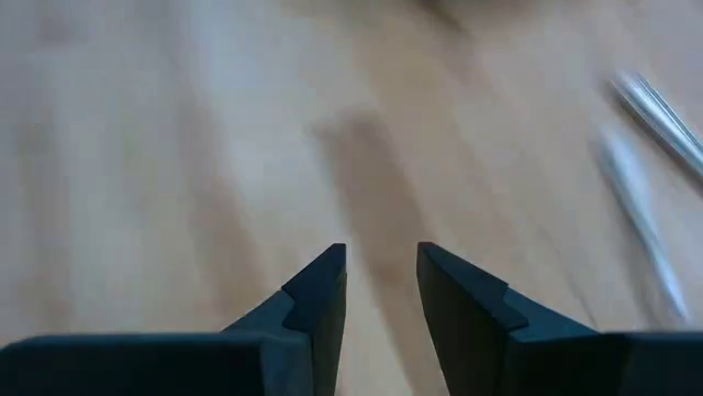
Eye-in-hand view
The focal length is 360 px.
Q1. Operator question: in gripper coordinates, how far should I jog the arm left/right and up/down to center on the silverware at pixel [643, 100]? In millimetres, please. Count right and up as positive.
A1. +171, +36

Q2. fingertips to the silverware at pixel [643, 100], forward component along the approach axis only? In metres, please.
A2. 0.131

